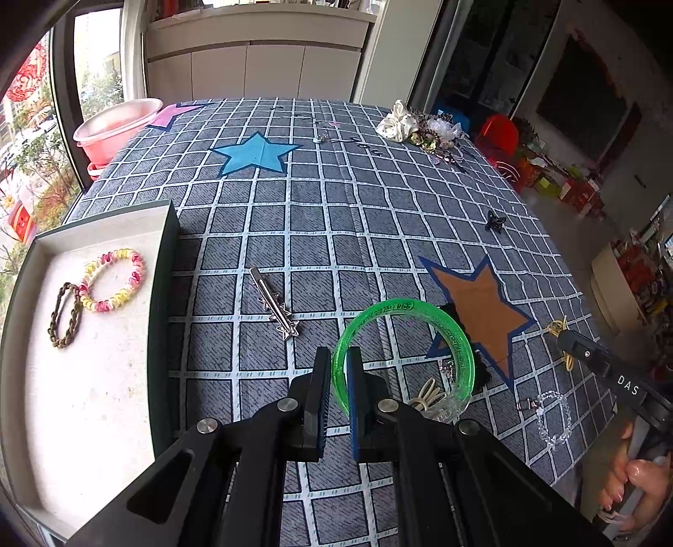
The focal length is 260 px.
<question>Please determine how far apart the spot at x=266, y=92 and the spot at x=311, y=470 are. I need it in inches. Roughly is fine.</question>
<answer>Somewhere around 59 in.</answer>
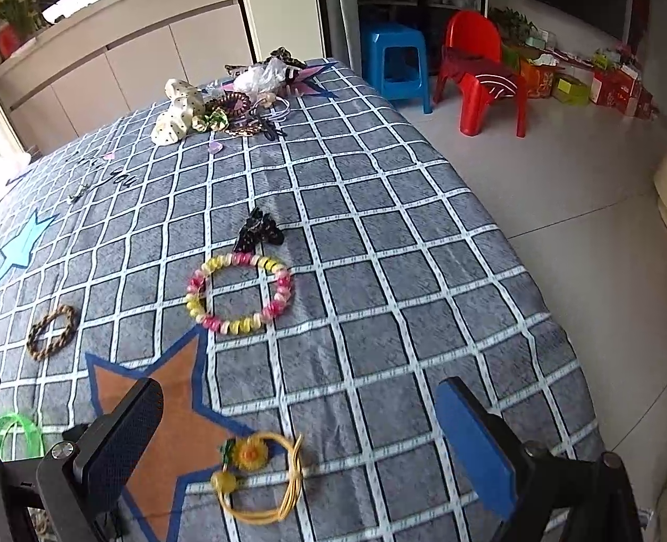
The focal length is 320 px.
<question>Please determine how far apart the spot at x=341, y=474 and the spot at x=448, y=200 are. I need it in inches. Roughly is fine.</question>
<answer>Somewhere around 9 in.</answer>
